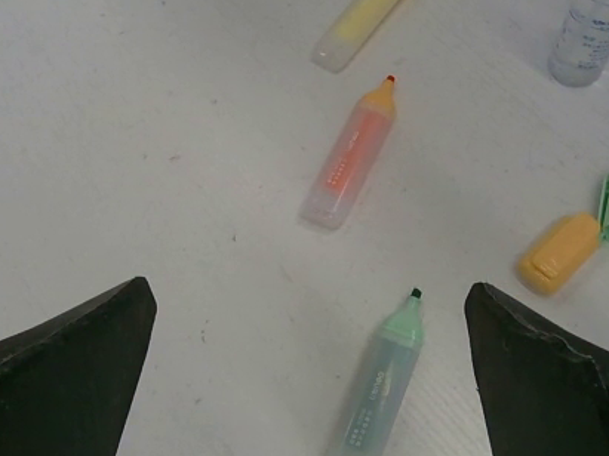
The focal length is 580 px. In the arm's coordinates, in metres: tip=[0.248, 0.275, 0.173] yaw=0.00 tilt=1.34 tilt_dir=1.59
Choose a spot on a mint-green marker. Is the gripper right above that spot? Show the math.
Mint-green marker: at (383, 379)
Where the gripper would land: (345, 399)
Offset right in the image ≈ 0.019 m
Offset up in the image ≈ 0.007 m
Image right, in the arm's axes = (cos(yaw), sin(yaw)) = (cos(0.00), sin(0.00)) = (1.000, 0.000)
Image up, in the arm's axes = (-sin(yaw), cos(yaw)) = (0.000, 1.000)
Move = offset right × image right + offset up × image up = 0.019 × (1.000, 0.000) + 0.007 × (0.000, 1.000) = (0.019, 0.007) m
Target = tip + move = (0.248, 0.275) + (0.019, 0.007) = (0.267, 0.282) m
Distance to move = √(0.019² + 0.007²) = 0.02025 m
Lined up (within 0.02 m)? 0.02025 ≥ 0.02, so no
